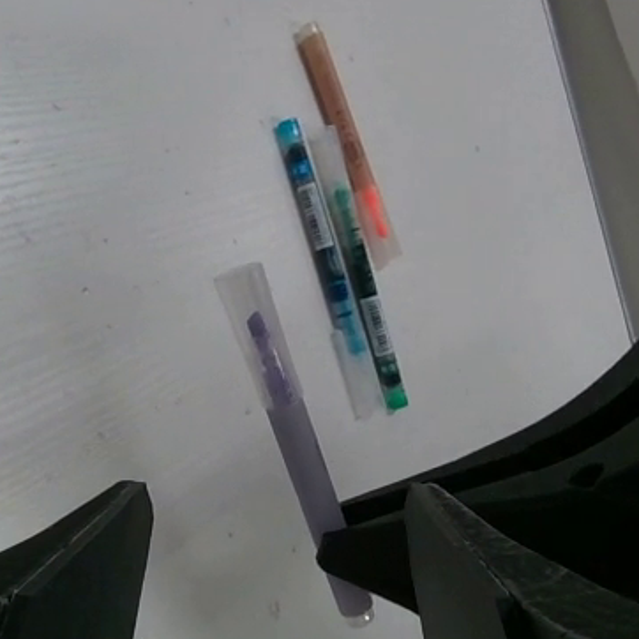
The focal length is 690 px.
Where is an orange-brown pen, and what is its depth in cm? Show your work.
Position in the image: (316, 57)
Opposite edges: (305, 24), (389, 262)
Size in pixels = √((389 - 305)² + (262 - 24)²) = 252 px
True size ≈ 12.0 cm
Distance = focal length · true size / size in pixels = 690 · 12.0 / 252 = 32.9 cm
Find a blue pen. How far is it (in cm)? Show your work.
Position in the image: (288, 133)
Opposite edges: (285, 120), (357, 354)
Size in pixels = √((357 - 285)² + (354 - 120)²) = 245 px
True size ≈ 11.2 cm
Distance = focal length · true size / size in pixels = 690 · 11.2 / 245 = 31.5 cm
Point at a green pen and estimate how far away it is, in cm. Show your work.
Position in the image: (323, 147)
Opposite edges: (322, 134), (395, 411)
Size in pixels = √((395 - 322)² + (411 - 134)²) = 286 px
True size ≈ 14.0 cm
Distance = focal length · true size / size in pixels = 690 · 14.0 / 286 = 33.8 cm
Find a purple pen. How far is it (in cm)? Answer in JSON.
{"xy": [320, 507], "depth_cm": 20.1}
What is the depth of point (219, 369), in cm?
28.0
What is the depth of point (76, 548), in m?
0.10
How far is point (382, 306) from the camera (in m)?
0.36
